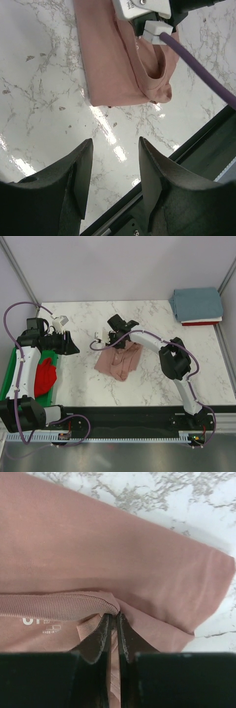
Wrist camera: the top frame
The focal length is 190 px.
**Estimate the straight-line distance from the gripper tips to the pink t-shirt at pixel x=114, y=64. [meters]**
0.206 meters

